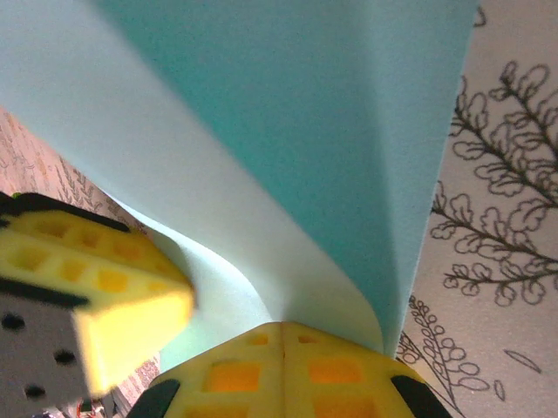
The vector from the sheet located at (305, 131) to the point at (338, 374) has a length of 1.9 inches.
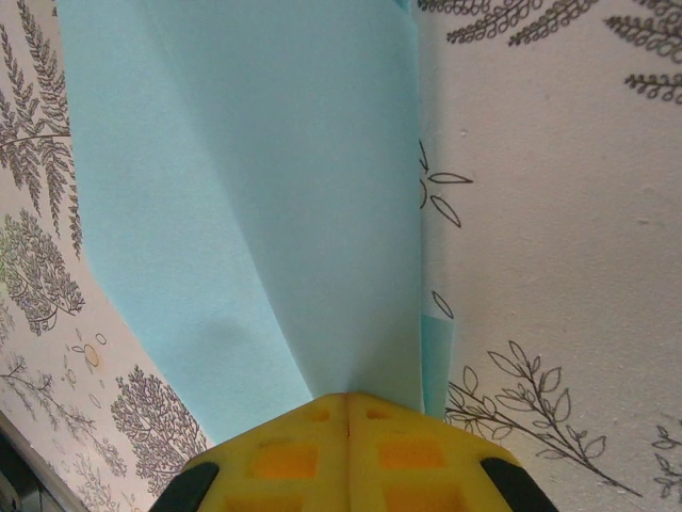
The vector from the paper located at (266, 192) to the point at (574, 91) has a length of 2.3 inches.
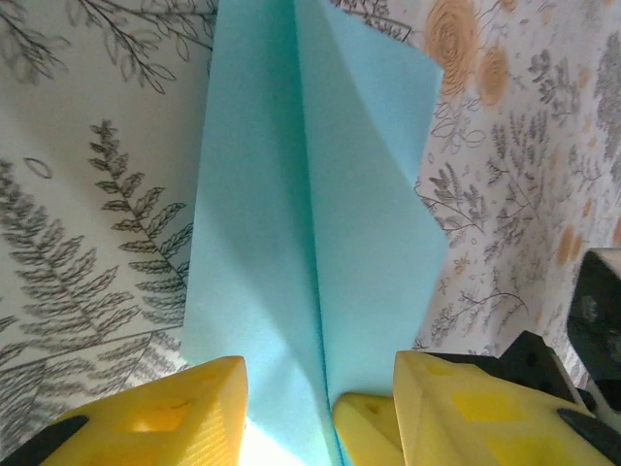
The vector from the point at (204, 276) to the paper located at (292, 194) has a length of 1.4 inches.
